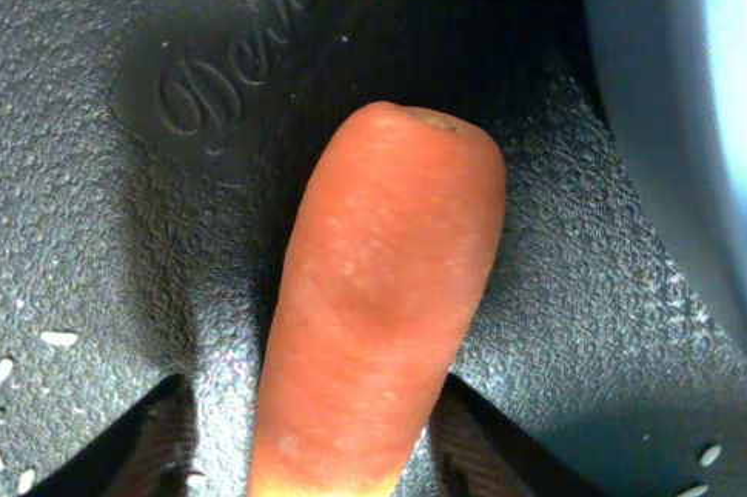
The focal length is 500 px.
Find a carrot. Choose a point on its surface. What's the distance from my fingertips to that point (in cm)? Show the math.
Where the fingertips would meet: at (306, 399), depth: about 9.5 cm
Carrot: at (391, 251), depth: about 6.2 cm
Forward = object depth - fingertip depth = 6.2 - 9.5 = -3.3 cm
Right of the fingertips: about 1.1 cm
Down from the fingertips: about -3.0 cm
Total distance = sqrt(forward^2 + right^2 + down^2) = sqrt((-3.3)^2 + 1.1^2 + (-3.0)^2) = 4.6 cm
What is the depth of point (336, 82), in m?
0.085
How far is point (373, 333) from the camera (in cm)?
6.5
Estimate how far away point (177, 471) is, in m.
0.085
